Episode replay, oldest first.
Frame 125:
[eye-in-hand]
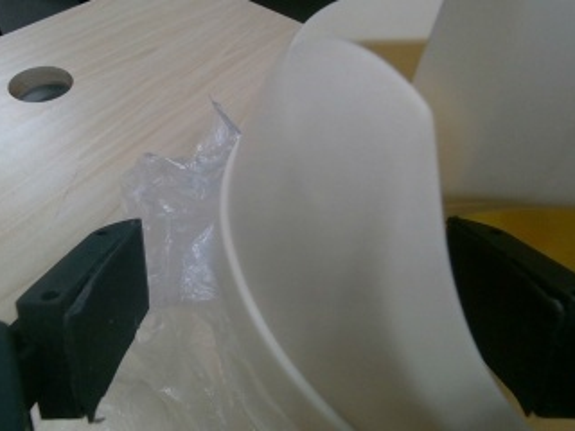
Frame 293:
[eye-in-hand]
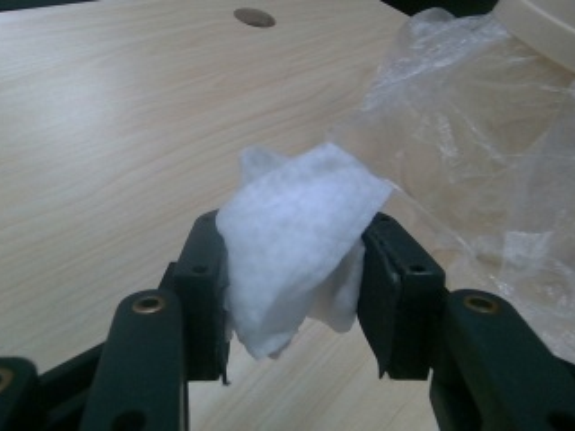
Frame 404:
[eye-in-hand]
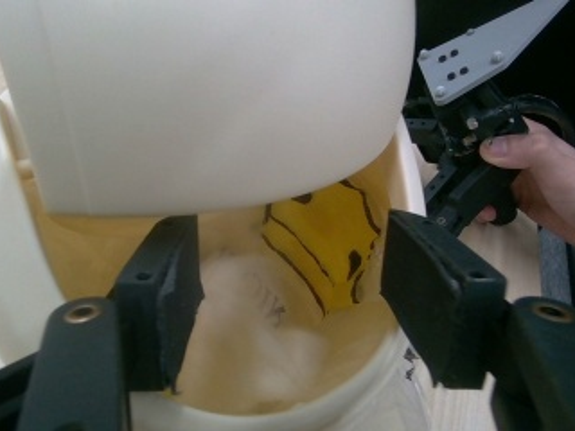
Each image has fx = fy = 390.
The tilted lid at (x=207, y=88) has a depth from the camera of 2.5 in.
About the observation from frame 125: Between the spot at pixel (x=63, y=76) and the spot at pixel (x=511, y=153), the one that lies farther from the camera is the spot at pixel (x=63, y=76).
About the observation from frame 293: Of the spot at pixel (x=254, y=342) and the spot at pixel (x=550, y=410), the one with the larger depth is the spot at pixel (x=254, y=342).
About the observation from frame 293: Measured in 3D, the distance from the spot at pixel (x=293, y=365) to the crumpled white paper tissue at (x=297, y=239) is 5.0 in.
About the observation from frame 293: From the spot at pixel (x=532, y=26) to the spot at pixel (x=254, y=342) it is 8.3 in.
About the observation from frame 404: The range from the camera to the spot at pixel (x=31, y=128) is 2.3 in.
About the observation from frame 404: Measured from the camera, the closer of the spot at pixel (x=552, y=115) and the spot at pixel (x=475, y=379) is the spot at pixel (x=475, y=379).
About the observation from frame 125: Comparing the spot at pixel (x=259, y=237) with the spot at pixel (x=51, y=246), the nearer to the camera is the spot at pixel (x=259, y=237).
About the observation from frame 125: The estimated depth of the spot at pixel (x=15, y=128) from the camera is 10.8 in.
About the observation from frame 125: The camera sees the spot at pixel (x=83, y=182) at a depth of 10.0 in.
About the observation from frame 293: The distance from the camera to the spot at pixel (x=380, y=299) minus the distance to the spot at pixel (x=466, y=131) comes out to -5.9 in.
